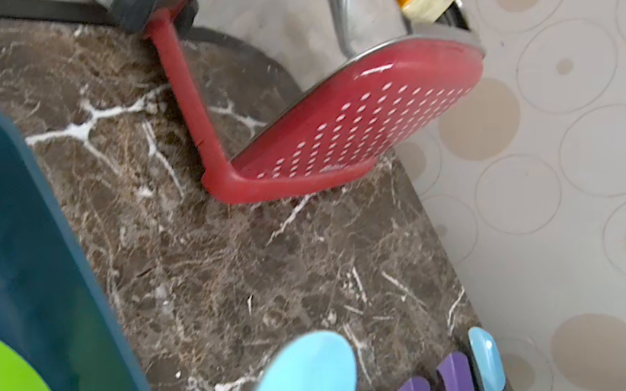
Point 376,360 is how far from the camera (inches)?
Maybe 21.4 in.
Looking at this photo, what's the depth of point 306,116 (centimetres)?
The depth is 39.8 cm.
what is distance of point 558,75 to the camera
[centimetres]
That's 75.1 cm.
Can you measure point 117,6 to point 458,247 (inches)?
Approximately 23.8 in.
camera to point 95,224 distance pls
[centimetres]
I'd say 35.4 cm.
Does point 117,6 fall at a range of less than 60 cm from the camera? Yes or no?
Yes.
